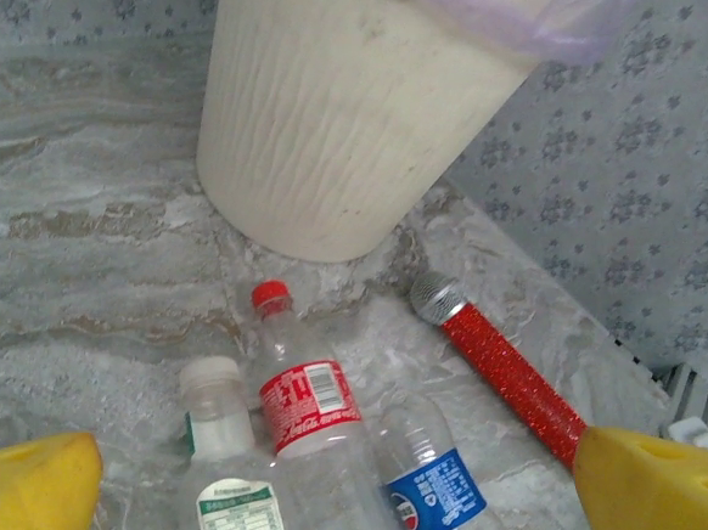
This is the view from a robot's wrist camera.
If a laser dot intended for the white-cap bottle at pixel (215,405) fell on the blue-label bottle at pixel (432,497), would the dot be off to the right or left of where it should be?
right

To grab the blue-label bottle at pixel (432,497), should the operator jog the gripper to the right or left, as seen in the camera image?
right

Would the NumPy slice img[:, :img.shape[1] // 2] include the white-cap bottle at pixel (215,405)?
yes

Measuring in pixels up from the bottom edge of the photo, is the red-label bottle at pixel (304,400) at a lesser height than the blue-label bottle at pixel (432,497)?
no

